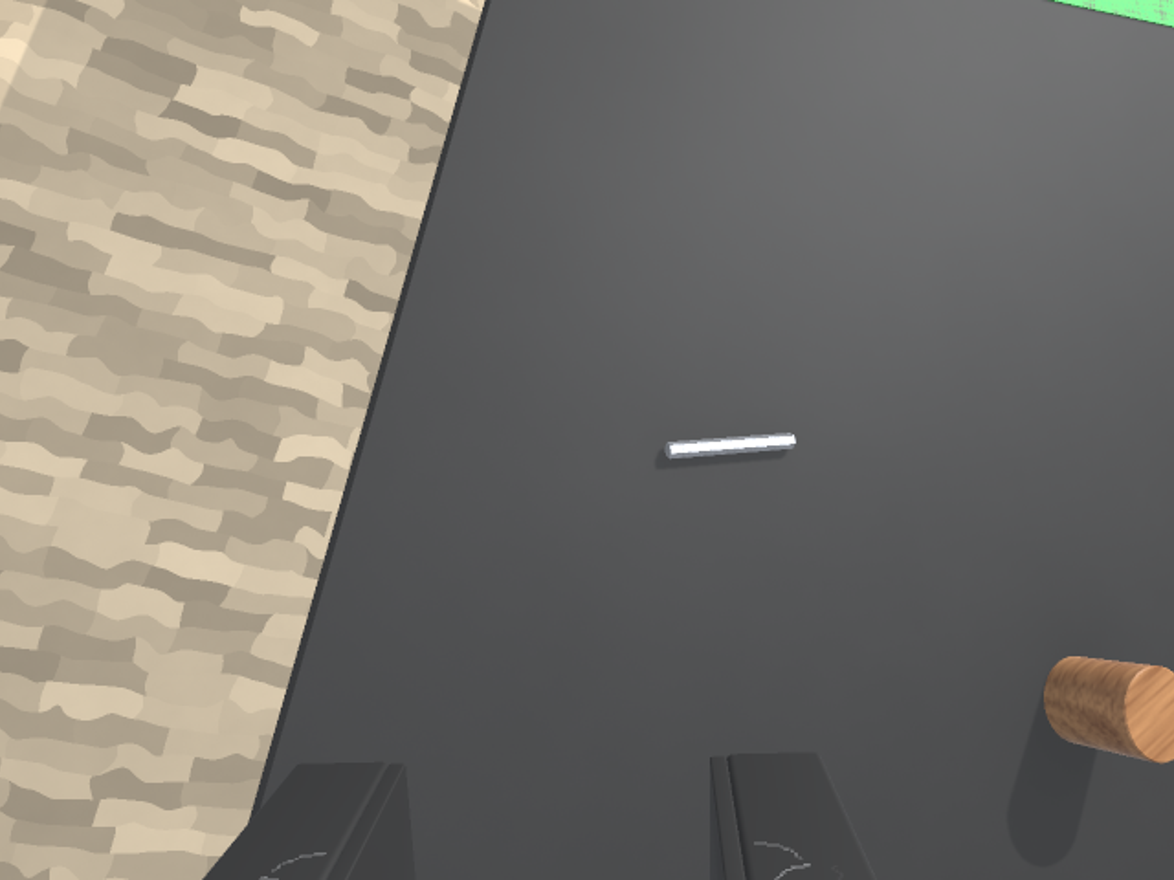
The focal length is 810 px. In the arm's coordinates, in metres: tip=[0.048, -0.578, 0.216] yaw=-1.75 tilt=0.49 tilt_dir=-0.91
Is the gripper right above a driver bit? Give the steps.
Driver bit: pixel (729, 446)
Going straight down, the gripper lands at: (434, 670)
Error right in the picture ≈ 0.093 m
Error up in the picture ≈ 0.068 m
Picture right, in the arm's axes = (cos(yaw), sin(yaw)) = (cos(-1.75), sin(-1.75)) = (-0.178, -0.984)
Picture up, in the arm's axes = (-sin(yaw), cos(yaw)) = (0.984, -0.178)
Move = error right · picture right + error up · picture up = 0.093 · (-0.178, -0.984) + 0.068 · (0.984, -0.178) = (0.050, -0.104) m
New position = tip + move = (0.048, -0.578) + (0.050, -0.104) = (0.098, -0.682) m
Distance to move = √(0.050² + (-0.104)²) = 0.115 m
Lined up (within 0.02 m)? 0.115 ≥ 0.02, so no
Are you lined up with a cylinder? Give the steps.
Cylinder: pixel (1119, 708)
Going straight down, the gripper lands at: (434, 670)
Error right in the picture ≈ 0.223 m
Error up in the picture ≈ -0.022 m
Picture right, in the arm's axes = (cos(yaw), sin(yaw)) = (cos(-1.75), sin(-1.75)) = (-0.178, -0.984)
Picture up, in the arm's axes = (-sin(yaw), cos(yaw)) = (0.984, -0.178)
Move = error right · picture right + error up · picture up = 0.223 · (-0.178, -0.984) + (-0.022) · (0.984, -0.178) = (-0.061, -0.216) m
New position = tip + move = (0.048, -0.578) + (-0.061, -0.216) = (-0.013, -0.794) m
Distance to move = √((-0.061)² + (-0.216)²) = 0.224 m
Lined up (within 0.02 m)? 0.224 ≥ 0.02, so no
